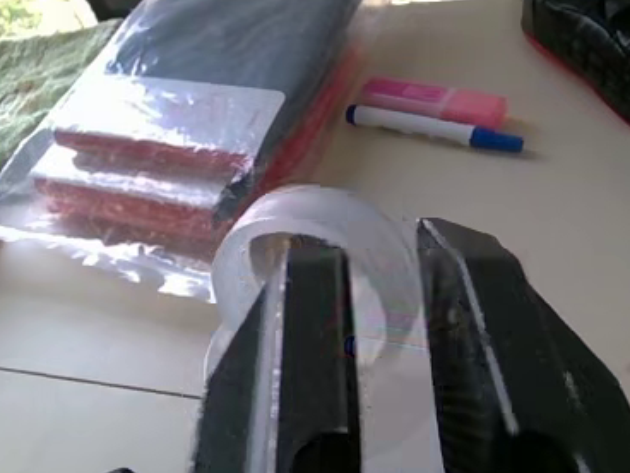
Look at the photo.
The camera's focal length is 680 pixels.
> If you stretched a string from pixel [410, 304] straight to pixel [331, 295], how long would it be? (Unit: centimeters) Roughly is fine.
~3 centimeters
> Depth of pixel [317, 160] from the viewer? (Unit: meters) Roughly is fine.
~0.44 meters
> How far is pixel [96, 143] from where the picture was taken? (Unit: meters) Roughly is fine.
~0.42 meters
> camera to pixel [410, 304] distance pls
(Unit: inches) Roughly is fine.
~4 inches
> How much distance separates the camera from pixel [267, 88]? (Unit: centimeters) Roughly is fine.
~42 centimeters
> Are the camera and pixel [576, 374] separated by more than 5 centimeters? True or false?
true
